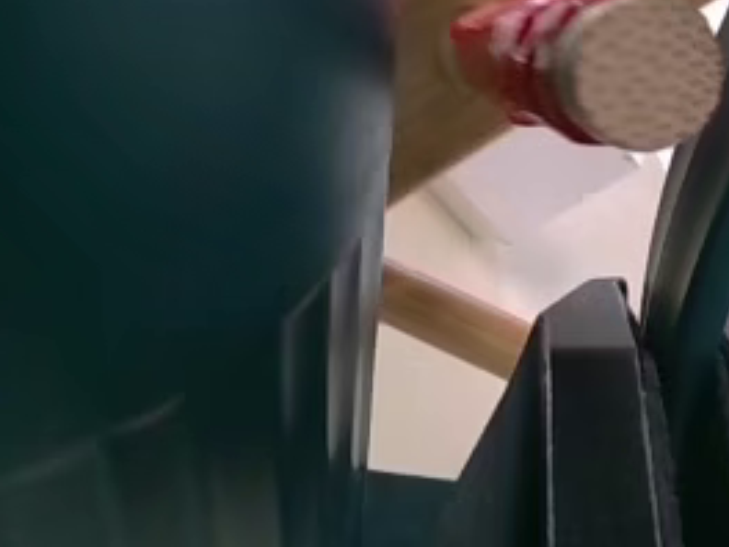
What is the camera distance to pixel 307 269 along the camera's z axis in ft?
0.265

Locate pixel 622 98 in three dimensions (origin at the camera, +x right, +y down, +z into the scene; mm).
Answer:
(16, -11, 64)

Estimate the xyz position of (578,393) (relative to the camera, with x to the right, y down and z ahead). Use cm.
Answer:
(1.4, 0.8, 7.2)

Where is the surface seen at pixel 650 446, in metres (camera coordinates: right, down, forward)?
(0.018, 0.011, 0.068)

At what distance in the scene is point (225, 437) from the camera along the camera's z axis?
3.25 inches

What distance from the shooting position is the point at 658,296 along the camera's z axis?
7.8 centimetres

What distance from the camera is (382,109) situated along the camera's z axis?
0.083 metres

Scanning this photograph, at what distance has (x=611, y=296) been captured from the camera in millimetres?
84

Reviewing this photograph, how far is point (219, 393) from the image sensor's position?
80mm

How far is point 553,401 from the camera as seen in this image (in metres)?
0.072

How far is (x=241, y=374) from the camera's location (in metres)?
0.080

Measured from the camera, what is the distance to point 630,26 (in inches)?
2.47
